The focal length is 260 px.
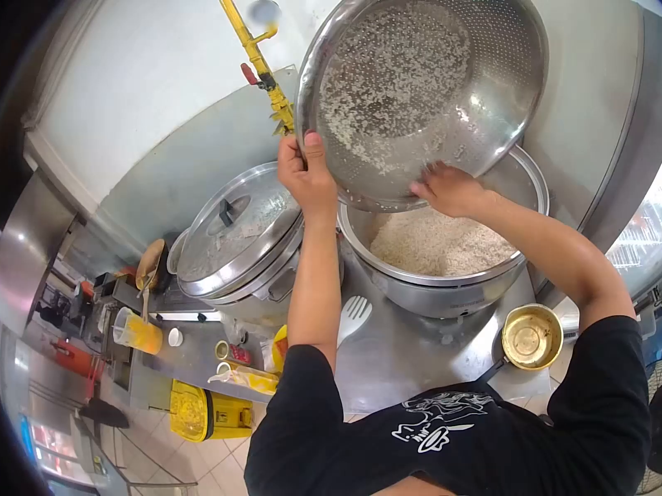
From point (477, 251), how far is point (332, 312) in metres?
0.370

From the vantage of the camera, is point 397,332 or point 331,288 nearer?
point 331,288

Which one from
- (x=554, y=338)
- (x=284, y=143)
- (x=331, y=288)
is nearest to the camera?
(x=284, y=143)

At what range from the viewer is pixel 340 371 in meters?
0.722

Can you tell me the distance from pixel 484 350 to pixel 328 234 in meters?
0.607

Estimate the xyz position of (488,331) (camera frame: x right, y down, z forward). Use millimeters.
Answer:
(470, 254, 630)

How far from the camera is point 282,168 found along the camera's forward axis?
0.307 metres

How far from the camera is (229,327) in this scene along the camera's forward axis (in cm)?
91.3

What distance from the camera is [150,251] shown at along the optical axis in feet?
4.228

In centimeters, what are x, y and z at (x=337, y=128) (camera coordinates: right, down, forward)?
(0.7, -22.3, 43.6)

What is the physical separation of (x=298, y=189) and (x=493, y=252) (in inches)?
18.53

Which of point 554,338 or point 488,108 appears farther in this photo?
point 554,338

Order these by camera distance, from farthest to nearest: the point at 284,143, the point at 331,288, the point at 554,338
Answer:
the point at 554,338 → the point at 331,288 → the point at 284,143

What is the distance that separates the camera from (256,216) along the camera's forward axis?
1.816ft

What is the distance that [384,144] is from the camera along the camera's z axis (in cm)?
50.9

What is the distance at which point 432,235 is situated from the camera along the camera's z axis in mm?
550

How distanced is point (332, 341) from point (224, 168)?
771mm

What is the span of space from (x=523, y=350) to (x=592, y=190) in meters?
0.501

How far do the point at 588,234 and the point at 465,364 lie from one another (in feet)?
1.611

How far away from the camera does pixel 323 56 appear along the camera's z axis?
20.1 centimetres

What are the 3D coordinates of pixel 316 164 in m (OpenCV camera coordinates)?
(-0.018, -0.098, 0.291)

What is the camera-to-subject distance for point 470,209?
1.139 feet
